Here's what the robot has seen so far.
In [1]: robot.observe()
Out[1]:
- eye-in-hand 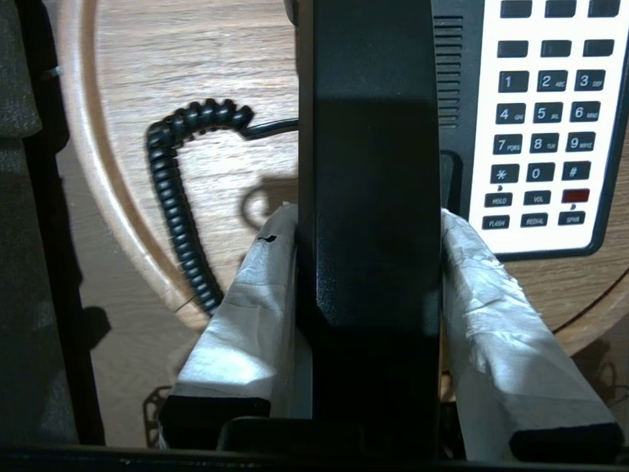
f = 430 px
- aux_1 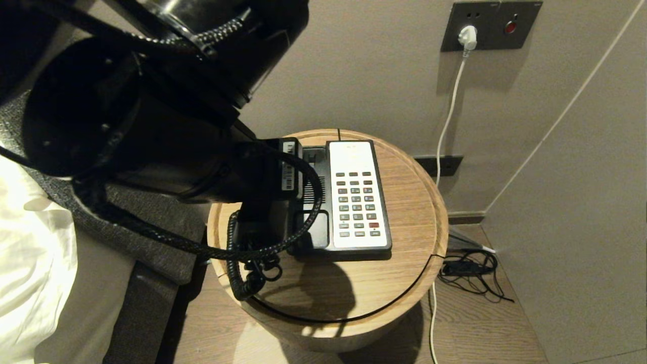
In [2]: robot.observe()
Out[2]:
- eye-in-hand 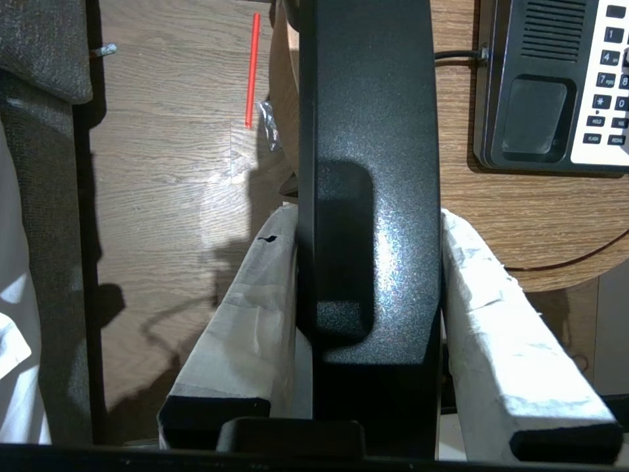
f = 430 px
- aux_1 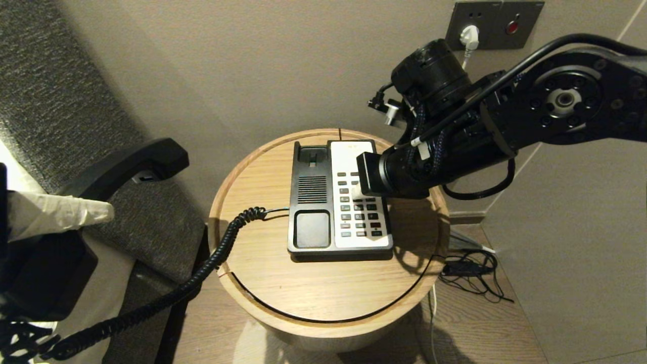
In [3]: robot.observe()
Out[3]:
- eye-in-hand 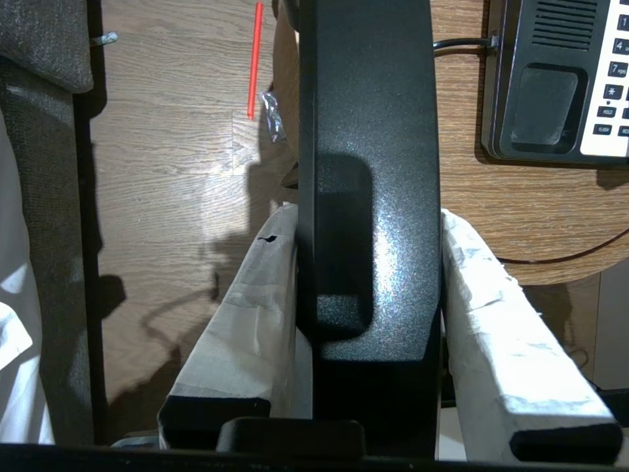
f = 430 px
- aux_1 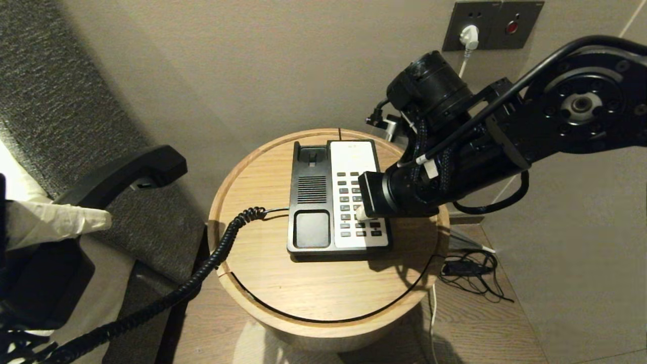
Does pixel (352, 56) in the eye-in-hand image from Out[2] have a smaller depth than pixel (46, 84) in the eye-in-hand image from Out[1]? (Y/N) Y
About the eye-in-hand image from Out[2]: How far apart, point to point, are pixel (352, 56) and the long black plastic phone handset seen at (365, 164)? 1.0 inches
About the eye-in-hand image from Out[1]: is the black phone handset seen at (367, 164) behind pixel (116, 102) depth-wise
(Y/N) N
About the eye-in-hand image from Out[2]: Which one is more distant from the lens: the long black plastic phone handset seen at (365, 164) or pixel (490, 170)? Pixel (490, 170)
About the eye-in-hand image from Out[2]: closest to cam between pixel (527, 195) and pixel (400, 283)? Pixel (400, 283)
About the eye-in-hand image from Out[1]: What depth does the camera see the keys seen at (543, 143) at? 8.2 inches
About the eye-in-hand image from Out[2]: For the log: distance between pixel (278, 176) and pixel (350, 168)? 31.9 inches
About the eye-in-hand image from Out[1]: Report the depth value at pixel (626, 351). 35.0 inches
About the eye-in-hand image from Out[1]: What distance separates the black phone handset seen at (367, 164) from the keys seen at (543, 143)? 6.2 inches
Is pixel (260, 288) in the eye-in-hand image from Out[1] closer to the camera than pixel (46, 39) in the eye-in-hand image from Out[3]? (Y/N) Y
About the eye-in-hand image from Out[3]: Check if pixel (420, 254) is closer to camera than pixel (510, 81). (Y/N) Y
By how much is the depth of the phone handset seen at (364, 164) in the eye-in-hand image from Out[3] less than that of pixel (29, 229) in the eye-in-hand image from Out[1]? 22.1 inches
